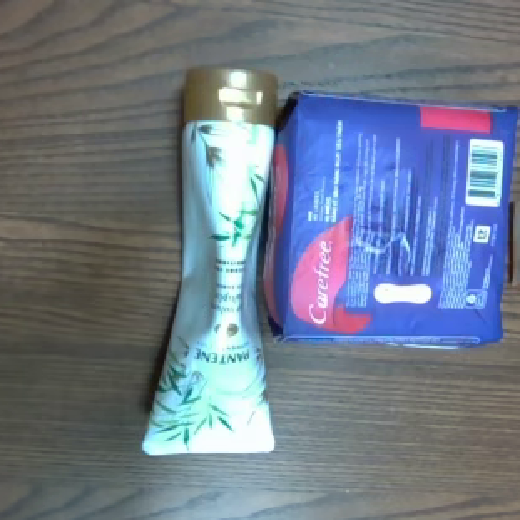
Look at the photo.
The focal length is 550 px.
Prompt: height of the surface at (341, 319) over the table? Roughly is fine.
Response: Its height is 0.05 metres.

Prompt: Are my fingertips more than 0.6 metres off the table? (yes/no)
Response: no

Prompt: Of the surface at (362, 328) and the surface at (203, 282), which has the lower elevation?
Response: It's the surface at (203, 282).

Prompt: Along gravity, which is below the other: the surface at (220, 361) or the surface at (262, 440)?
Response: The surface at (262, 440) is lower.

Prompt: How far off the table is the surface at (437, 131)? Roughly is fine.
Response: It's 0.06 metres up.

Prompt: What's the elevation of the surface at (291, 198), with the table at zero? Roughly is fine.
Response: It's 0.05 metres up.

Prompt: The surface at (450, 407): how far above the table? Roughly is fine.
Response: It's 0.00 metres up.

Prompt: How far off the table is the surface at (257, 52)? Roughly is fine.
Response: Its height is 0.00 metres.

